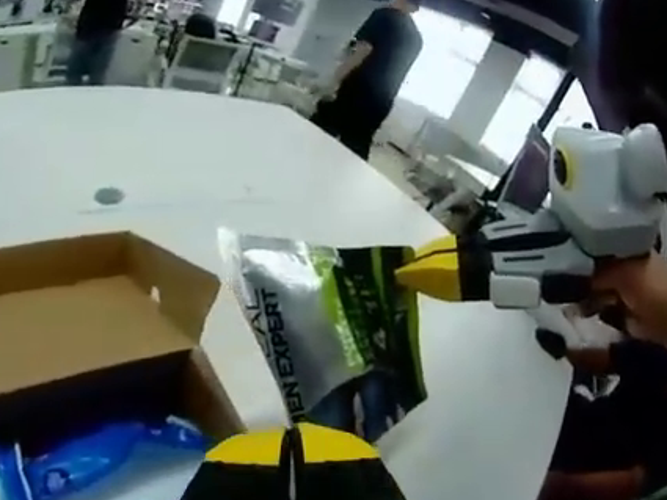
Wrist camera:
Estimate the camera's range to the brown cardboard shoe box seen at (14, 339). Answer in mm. 120 mm
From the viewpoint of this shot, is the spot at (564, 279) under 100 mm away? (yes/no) No
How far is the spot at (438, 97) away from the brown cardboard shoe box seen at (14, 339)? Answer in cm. 542.2 cm
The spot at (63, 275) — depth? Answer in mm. 209 mm
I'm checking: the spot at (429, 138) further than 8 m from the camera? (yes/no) No
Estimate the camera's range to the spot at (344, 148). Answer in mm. 950 mm
